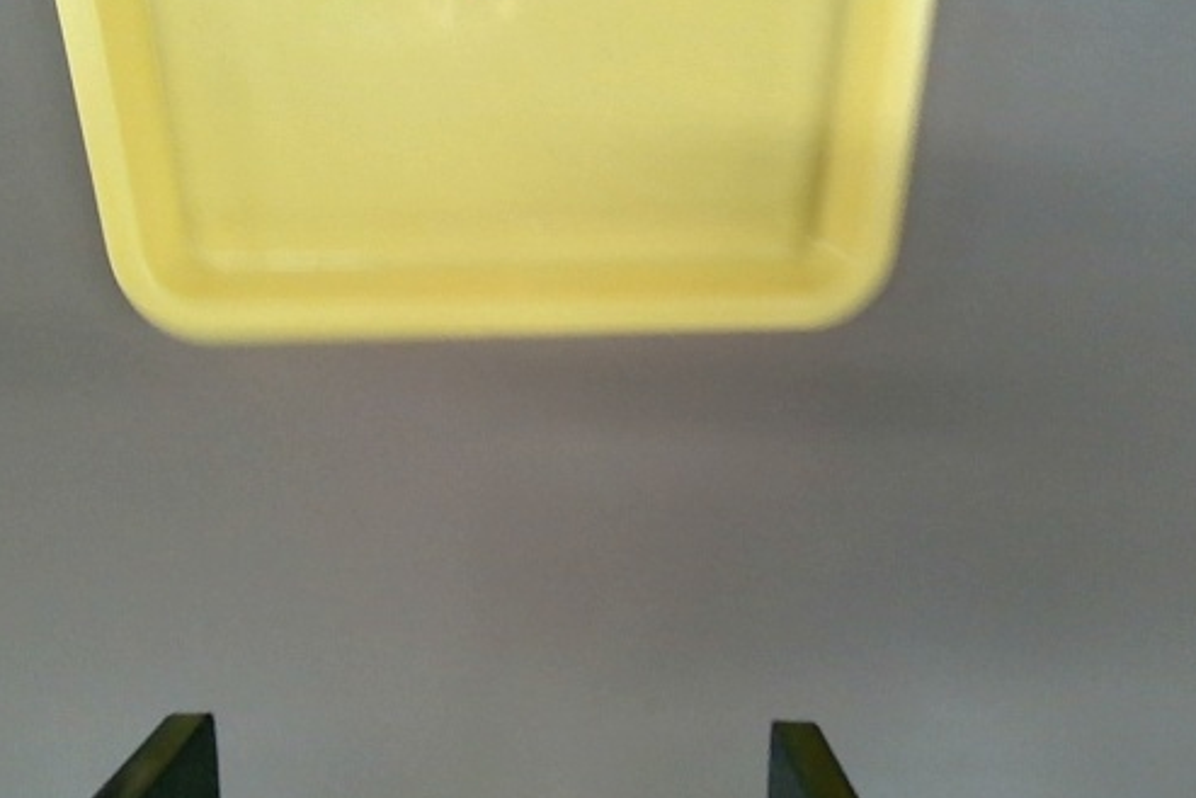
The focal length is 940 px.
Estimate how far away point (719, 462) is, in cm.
47.9
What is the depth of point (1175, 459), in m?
0.493
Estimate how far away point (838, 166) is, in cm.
41.2
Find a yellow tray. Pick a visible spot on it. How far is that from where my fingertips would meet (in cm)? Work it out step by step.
Where the fingertips would meet: pixel (502, 738), depth ≈ 16.4 cm
Yellow tray: pixel (425, 71), depth ≈ 39.3 cm
Forward = object depth - fingertip depth = 39.3 - 16.4 = 22.9 cm
Right of the fingertips ≈ -4.7 cm
Down from the fingertips ≈ -19.6 cm
Total distance = √(forward² + right² + down²) = √(22.9² + (-4.7)² + (-19.6)²) = 30.5 cm
